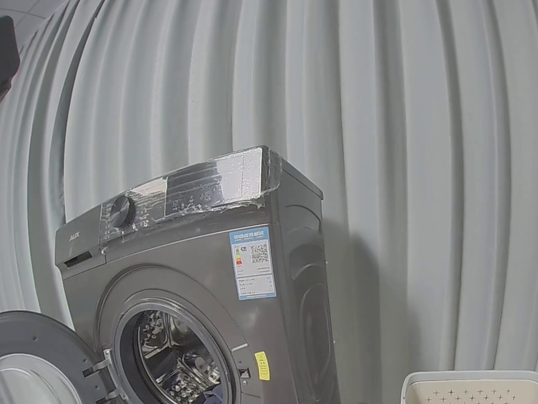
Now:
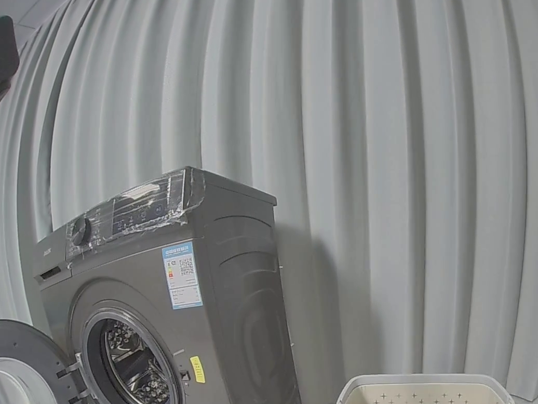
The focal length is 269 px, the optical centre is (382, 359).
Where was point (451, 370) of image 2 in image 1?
[491, 367]
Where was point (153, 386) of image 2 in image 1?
[183, 385]
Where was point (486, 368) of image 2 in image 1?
[521, 366]
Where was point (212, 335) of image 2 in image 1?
[283, 328]
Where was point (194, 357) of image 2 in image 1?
[259, 353]
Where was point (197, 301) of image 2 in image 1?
[270, 292]
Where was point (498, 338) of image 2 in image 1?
[529, 336]
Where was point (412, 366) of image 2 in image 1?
[448, 363]
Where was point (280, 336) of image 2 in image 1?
[327, 333]
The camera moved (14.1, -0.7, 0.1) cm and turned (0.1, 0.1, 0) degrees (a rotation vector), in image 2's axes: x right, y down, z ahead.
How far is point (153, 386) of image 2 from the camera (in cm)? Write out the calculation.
In image 1: (183, 385)
Lens distortion: too large to triangulate
Depth by eye ≈ 77.1 cm
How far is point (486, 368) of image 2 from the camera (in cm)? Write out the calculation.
In image 1: (521, 366)
Lens distortion: too large to triangulate
Depth by eye ≈ 109.1 cm
